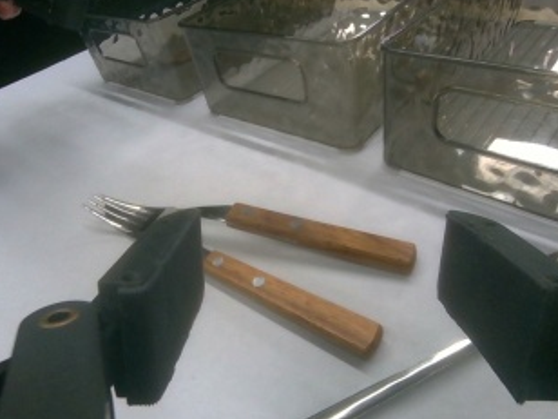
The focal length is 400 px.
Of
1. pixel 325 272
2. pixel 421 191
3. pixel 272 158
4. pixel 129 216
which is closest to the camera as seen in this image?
pixel 325 272

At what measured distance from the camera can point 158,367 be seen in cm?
7.0

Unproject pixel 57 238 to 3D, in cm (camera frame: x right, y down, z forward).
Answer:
(-14.5, 1.9, 25.9)

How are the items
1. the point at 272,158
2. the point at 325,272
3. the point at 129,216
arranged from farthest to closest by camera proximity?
the point at 272,158, the point at 129,216, the point at 325,272

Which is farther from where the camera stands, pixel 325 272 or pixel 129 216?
pixel 129 216

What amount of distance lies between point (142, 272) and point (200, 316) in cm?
13.3

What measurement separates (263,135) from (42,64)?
17.01 inches

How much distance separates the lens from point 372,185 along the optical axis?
0.800ft

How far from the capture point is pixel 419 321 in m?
0.173

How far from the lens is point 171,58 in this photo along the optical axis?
1.126ft

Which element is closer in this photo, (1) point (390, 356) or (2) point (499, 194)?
(1) point (390, 356)

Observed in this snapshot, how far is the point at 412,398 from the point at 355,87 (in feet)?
0.560

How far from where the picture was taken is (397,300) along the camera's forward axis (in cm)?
18.3

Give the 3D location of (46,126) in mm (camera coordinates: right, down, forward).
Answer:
(-228, -82, 387)

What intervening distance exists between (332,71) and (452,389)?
176 millimetres

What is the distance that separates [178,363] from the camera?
0.179 meters

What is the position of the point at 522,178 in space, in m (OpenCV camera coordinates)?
(0.122, -0.015, 0.195)

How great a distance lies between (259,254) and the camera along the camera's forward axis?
0.219m

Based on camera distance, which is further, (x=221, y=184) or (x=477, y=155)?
(x=221, y=184)

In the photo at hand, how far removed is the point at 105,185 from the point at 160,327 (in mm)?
251

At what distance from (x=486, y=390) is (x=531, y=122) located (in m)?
0.141

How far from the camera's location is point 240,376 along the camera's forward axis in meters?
0.170

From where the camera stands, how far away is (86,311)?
67 millimetres
